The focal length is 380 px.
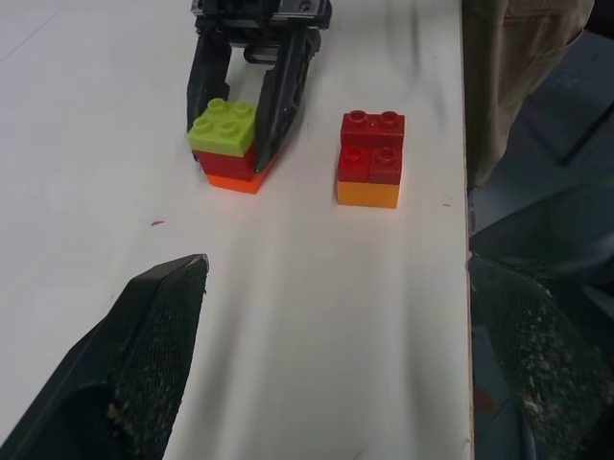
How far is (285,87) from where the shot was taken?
0.192 meters

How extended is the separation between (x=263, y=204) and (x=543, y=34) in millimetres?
632

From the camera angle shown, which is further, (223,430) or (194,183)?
(194,183)

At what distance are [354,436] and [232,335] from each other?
2.62 inches

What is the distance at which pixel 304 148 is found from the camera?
9.22 inches

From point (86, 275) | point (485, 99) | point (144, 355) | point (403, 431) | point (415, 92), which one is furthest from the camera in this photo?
point (485, 99)

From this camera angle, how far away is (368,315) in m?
0.171

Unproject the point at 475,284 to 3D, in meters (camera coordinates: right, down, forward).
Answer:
(0.045, 0.014, 0.100)

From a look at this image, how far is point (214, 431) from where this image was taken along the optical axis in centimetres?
15.0

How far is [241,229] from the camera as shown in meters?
0.205

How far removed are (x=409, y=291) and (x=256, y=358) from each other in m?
0.076

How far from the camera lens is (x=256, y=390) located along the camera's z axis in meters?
0.157

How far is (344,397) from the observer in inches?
6.03

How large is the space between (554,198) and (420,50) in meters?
0.198

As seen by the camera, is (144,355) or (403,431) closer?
(144,355)

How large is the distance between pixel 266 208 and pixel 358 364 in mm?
97

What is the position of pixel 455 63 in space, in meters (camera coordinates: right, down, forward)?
(0.105, -0.120, 0.265)

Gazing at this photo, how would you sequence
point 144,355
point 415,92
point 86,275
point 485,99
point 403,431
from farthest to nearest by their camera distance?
1. point 485,99
2. point 415,92
3. point 86,275
4. point 403,431
5. point 144,355

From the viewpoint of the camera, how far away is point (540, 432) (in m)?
0.072

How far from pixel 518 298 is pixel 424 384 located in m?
0.088

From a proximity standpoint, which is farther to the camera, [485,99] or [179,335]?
[485,99]

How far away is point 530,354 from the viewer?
75mm

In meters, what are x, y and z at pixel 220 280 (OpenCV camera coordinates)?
(-0.043, 0.024, 0.188)
